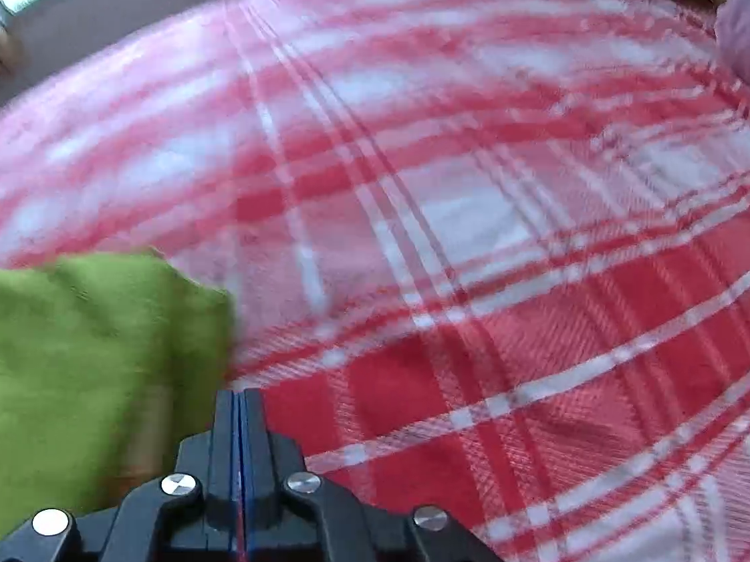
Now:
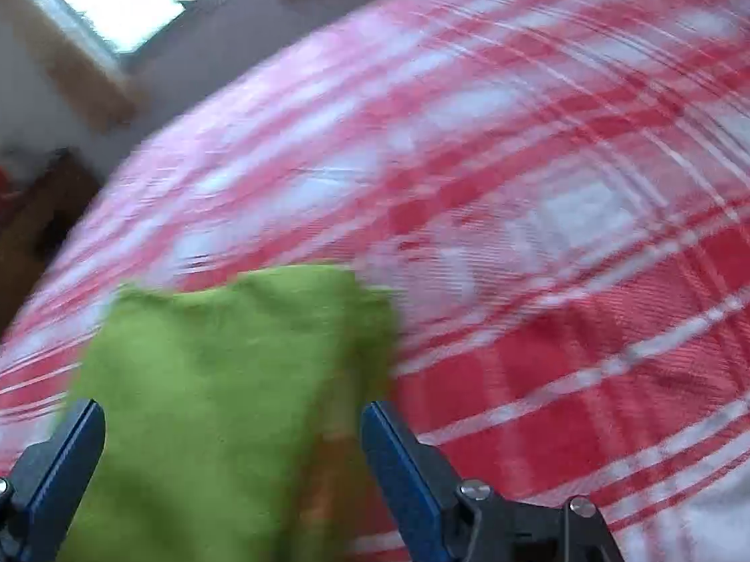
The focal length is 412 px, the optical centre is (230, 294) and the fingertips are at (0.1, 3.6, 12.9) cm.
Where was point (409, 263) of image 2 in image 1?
[253, 260]
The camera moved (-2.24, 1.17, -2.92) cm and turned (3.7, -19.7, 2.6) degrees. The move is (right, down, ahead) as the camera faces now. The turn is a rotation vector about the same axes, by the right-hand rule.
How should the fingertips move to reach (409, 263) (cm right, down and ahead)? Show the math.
In image 1: (253, 260)
Lens distortion: too large to triangulate
Depth by eye ~ 21.6 cm
Right of the camera ~ 10.0 cm
Down from the camera ~ -1.7 cm
From the fingertips = (right, down, depth) - fingertips = (10.0, -1.7, 21.6) - (0.1, 3.6, 12.9) = (9.9, -5.3, 8.7) cm
Between the fingers? no
